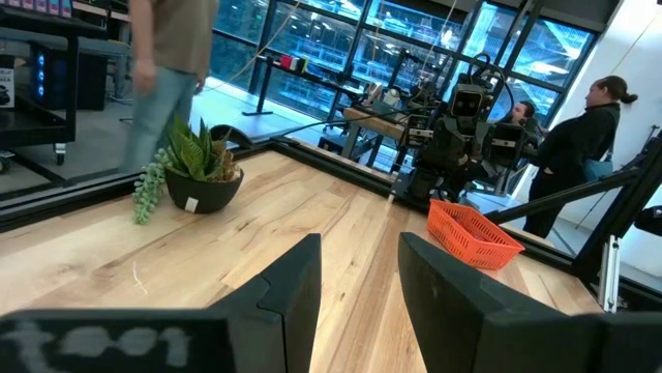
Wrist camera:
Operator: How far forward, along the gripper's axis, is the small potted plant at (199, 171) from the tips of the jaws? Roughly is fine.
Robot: Approx. 29 centimetres.
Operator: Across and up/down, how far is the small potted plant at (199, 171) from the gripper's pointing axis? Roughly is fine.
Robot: Move the gripper 17 centimetres left and 6 centimetres down.
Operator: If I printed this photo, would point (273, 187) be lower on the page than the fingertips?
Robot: No.
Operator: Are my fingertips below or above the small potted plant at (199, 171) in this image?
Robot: The fingertips appear below the small potted plant at (199, 171) in the image.
